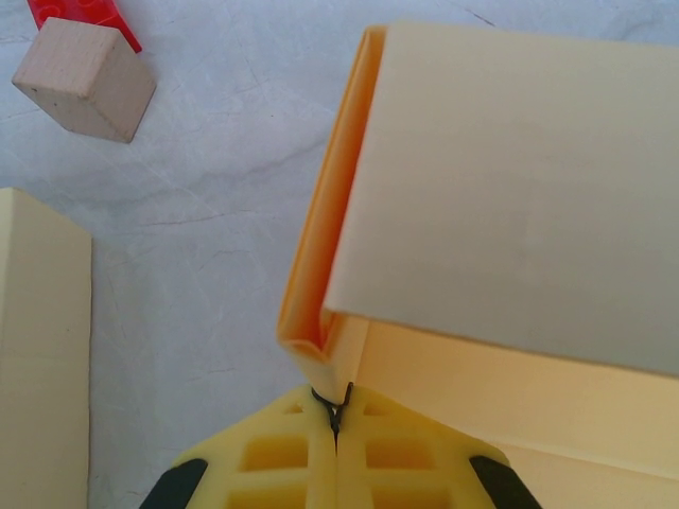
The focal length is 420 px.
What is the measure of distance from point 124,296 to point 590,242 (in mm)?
146

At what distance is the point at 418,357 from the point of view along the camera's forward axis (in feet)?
0.436

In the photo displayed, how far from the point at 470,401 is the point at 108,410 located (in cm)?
11.8

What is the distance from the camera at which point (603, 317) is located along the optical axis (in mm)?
46

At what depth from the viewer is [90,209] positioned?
0.526 feet

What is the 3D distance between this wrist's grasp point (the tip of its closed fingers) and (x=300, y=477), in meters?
0.036

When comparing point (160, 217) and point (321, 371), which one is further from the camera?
point (160, 217)

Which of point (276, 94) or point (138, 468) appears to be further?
point (276, 94)

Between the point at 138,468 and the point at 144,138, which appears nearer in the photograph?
the point at 138,468

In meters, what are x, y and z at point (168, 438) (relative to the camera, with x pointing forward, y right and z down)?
(0.133, -0.053, 0.059)

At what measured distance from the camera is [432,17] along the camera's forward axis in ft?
0.583

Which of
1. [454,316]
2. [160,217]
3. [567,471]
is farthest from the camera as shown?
[160,217]

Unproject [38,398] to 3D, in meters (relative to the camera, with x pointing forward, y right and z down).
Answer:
(0.117, -0.084, 0.041)

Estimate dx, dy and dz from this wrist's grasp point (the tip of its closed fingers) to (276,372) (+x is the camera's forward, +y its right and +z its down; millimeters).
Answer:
(45, -20, 3)

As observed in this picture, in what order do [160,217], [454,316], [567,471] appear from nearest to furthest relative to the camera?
[454,316], [567,471], [160,217]

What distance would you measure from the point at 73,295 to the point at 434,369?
12.2cm

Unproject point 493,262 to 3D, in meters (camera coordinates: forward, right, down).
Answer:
(0.049, 0.019, 0.001)

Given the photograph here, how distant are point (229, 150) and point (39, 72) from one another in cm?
6.8

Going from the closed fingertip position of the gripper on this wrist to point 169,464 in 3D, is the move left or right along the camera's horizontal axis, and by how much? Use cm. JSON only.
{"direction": "left", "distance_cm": 5.3}

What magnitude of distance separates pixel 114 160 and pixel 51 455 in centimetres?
10.7

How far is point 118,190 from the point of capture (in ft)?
0.531

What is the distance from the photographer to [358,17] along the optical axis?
0.180 metres

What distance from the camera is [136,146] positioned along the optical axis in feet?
0.550

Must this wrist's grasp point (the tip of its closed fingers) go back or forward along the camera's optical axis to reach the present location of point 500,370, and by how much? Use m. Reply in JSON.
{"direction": "forward", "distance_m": 0.038}

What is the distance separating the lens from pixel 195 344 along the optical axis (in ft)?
0.466

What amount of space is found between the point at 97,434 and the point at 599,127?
0.158m

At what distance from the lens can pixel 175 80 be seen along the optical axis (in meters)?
0.176
